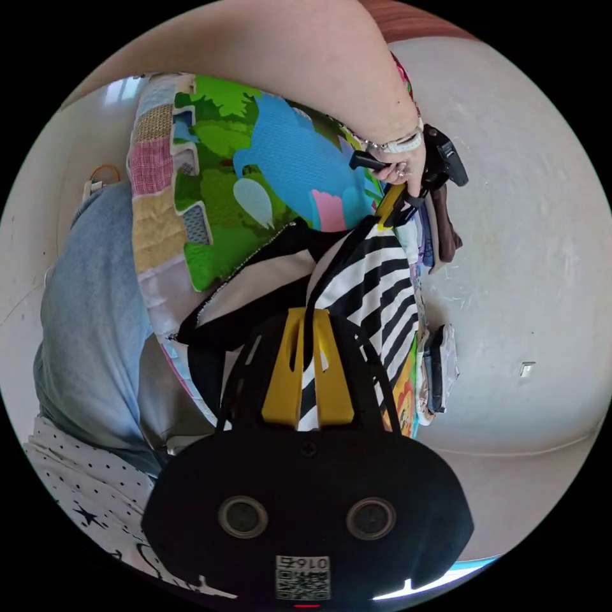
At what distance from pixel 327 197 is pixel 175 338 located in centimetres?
31.6

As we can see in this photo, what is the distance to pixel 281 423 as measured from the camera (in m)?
0.06

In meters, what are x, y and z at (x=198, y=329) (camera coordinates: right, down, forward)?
(-0.105, 0.017, 0.154)

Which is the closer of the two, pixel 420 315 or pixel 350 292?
pixel 350 292

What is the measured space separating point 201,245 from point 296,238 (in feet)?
0.36

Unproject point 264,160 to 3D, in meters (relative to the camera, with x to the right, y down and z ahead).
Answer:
(-0.059, -0.209, 0.191)

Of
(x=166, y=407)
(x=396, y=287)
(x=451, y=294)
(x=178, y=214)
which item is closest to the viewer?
(x=178, y=214)

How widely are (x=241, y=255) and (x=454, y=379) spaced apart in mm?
1171

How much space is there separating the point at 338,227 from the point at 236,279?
21.9cm

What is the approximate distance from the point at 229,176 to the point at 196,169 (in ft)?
0.13

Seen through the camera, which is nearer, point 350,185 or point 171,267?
point 171,267

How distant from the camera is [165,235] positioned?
139 mm

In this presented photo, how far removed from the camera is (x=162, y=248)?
0.461 ft

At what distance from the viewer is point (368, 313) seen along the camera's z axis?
1.030 feet

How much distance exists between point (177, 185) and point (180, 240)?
0.06 metres

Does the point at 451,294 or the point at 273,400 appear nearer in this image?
the point at 273,400

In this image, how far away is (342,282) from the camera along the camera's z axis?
26.4 cm

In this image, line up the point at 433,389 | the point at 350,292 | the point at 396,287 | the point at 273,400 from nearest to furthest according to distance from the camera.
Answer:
the point at 273,400 → the point at 350,292 → the point at 396,287 → the point at 433,389

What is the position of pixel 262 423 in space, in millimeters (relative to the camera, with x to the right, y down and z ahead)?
(-17, 42, 59)

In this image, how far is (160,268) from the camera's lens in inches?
5.64

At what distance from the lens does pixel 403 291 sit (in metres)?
0.52

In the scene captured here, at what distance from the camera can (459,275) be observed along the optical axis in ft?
2.47

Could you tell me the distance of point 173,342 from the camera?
148 mm
